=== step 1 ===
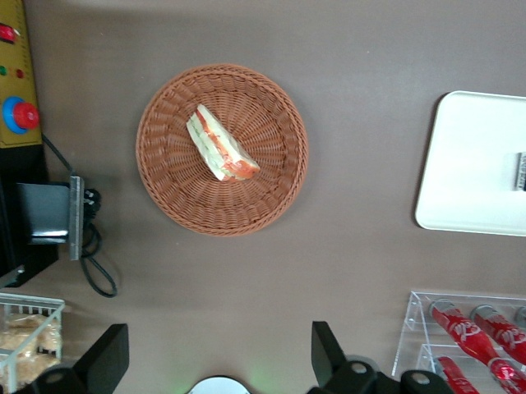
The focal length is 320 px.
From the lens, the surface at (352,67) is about 56.7 cm away.
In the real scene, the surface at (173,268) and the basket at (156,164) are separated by 22.0 cm, point to point.
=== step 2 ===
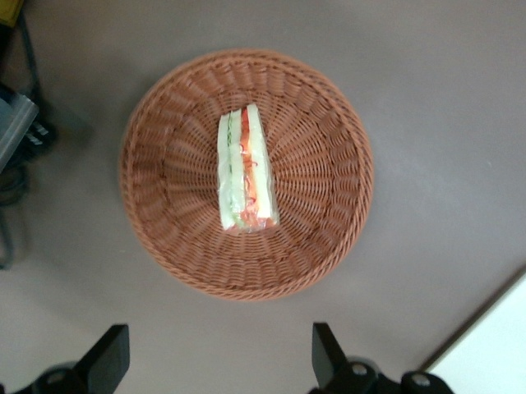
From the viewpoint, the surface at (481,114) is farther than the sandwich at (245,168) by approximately 7.2 cm.
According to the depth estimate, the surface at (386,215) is 42.7 cm from the camera.
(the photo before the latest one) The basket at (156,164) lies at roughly 57.3 cm from the camera.
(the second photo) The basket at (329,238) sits 40.0 cm from the camera.
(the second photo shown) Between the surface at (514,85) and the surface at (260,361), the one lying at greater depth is the surface at (260,361).
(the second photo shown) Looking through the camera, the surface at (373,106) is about 39.7 cm away.
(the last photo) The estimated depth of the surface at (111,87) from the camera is 40.3 cm.
